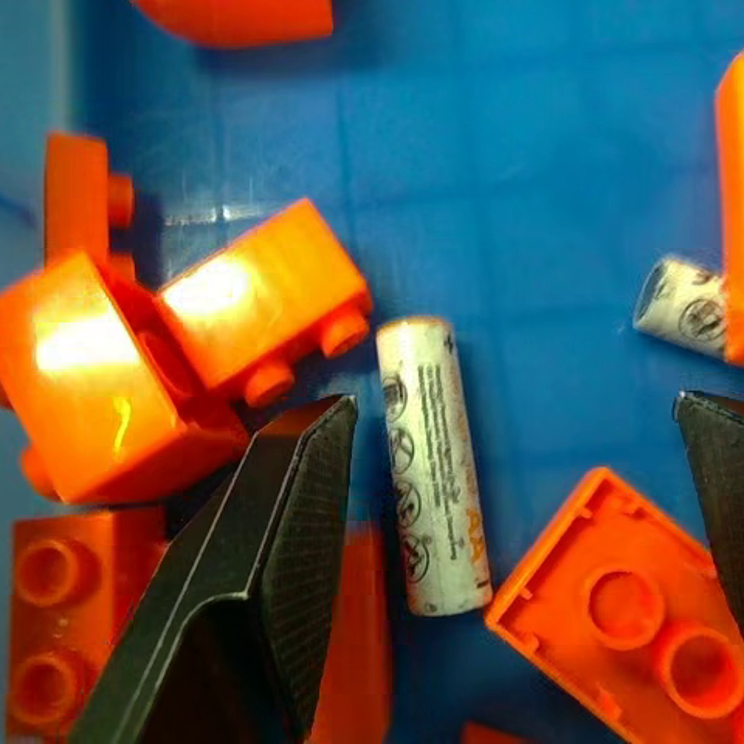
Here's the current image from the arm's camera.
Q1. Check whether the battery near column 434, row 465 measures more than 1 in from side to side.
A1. No.

